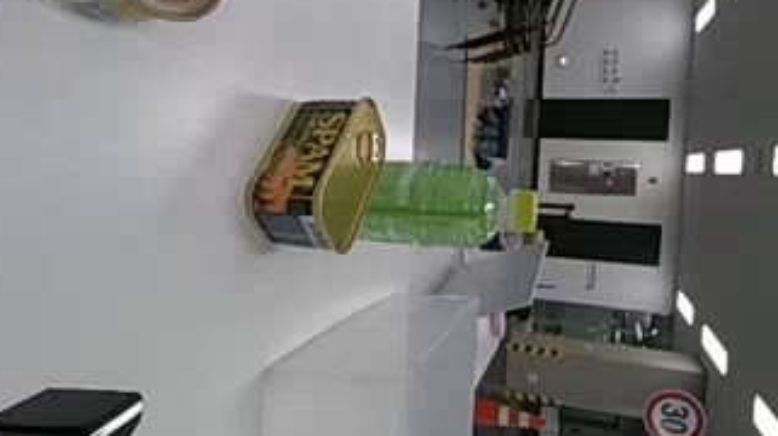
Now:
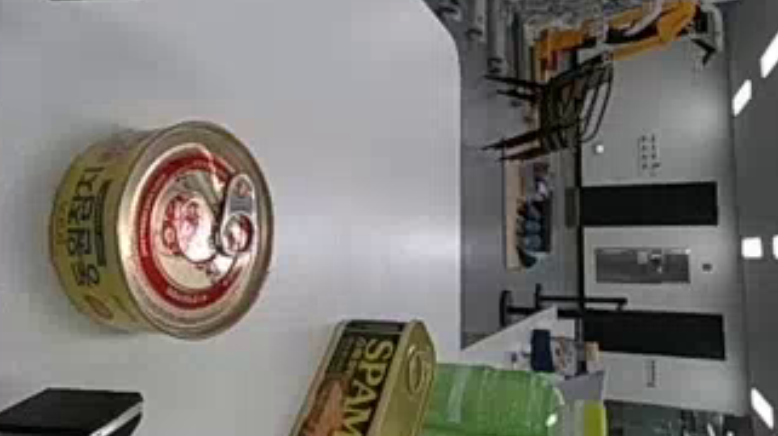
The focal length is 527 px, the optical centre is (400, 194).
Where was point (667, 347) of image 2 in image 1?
[608, 253]
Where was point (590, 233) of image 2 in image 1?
[546, 144]
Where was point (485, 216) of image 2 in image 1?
[444, 119]
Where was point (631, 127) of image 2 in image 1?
[595, 39]
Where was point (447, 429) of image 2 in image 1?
[394, 211]
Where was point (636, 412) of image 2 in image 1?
[574, 313]
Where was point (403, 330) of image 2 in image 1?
[355, 106]
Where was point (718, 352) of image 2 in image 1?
[653, 259]
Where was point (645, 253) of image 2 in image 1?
[597, 165]
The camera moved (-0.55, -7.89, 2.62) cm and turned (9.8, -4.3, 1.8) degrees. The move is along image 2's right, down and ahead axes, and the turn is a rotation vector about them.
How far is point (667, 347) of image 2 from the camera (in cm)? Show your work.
In image 1: (608, 253)
Lens distortion: small
Corrected for the turn = (608, 253) rotated by (-9.8, 4.3, -1.8) degrees = (667, 343)
Parallax in y = 343 − 347 = -4 px, too small to triangulate
Estimated depth ≈ 717.7 cm
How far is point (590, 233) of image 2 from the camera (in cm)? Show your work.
In image 1: (546, 144)
Lens distortion: small
Corrected for the turn = (546, 144) rotated by (-9.8, 4.3, -1.8) degrees = (589, 229)
Parallax in y = 229 − 233 = -4 px, too small to triangulate
Estimated depth ≈ 762.3 cm
